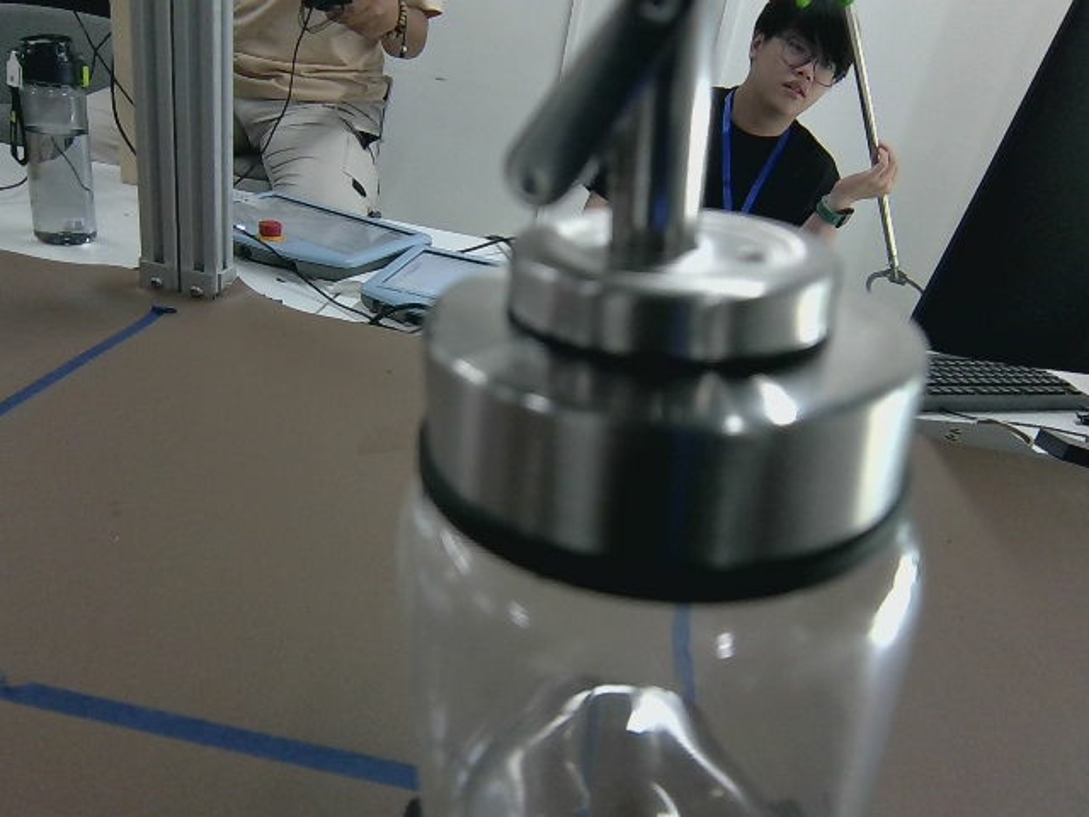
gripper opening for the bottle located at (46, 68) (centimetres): 8.7
